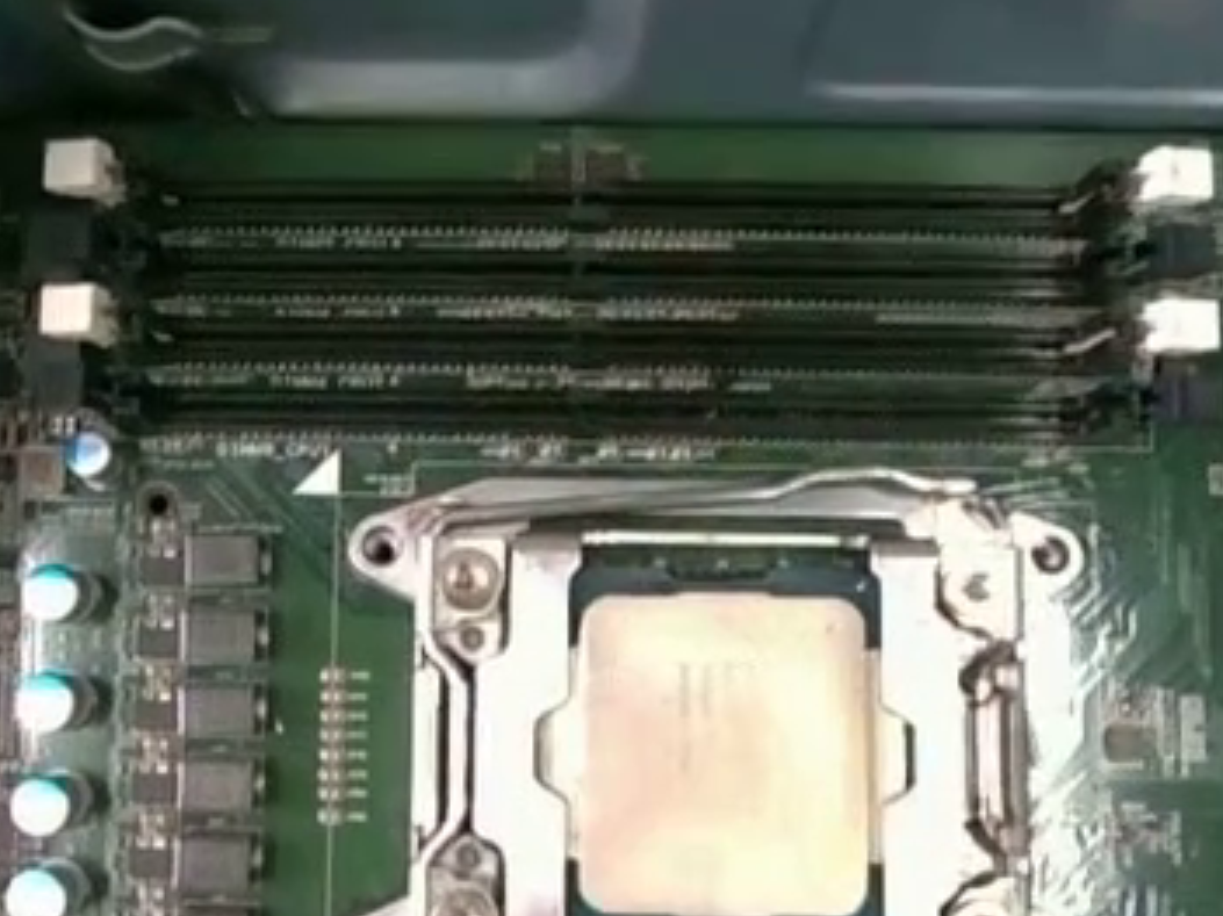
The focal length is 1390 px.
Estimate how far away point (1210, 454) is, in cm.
19.5
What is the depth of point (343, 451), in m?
0.20
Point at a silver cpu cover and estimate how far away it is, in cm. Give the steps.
Location: (674, 754)
Edges: (416, 759), (1026, 748)
Span in pixels = √((1026 - 416)² + (759 - 748)²) = 610 px
Physical span ≈ 8.2 cm
Distance from the camera = focal length · physical span / span in pixels = 1390 · 8.2 / 610 = 18.7 cm
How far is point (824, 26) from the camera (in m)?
0.18
